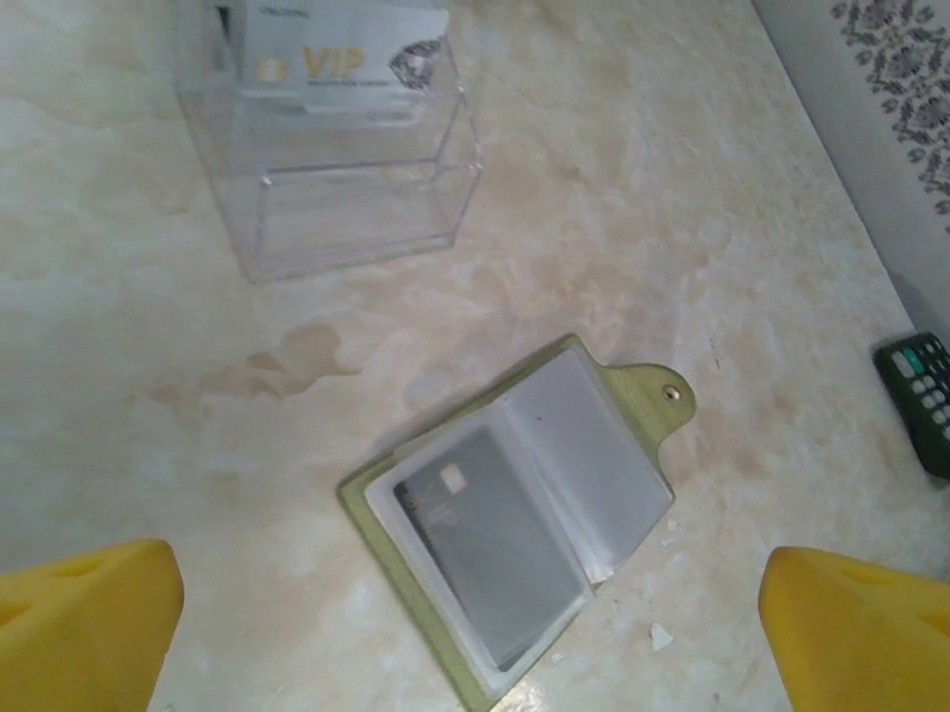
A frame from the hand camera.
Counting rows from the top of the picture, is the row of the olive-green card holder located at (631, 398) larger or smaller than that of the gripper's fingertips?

Smaller.

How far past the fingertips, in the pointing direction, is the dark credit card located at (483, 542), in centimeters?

11.4 centimeters.

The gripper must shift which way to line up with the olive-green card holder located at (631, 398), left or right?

Right.

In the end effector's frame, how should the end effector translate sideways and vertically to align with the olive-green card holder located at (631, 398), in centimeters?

8.9 centimeters right, 8.8 centimeters down.

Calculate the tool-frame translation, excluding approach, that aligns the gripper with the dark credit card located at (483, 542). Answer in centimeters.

0.6 centimeters right, 10.1 centimeters down.

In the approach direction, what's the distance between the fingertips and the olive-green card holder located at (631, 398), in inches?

8.4 inches.

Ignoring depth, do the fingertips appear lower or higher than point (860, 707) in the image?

Higher.

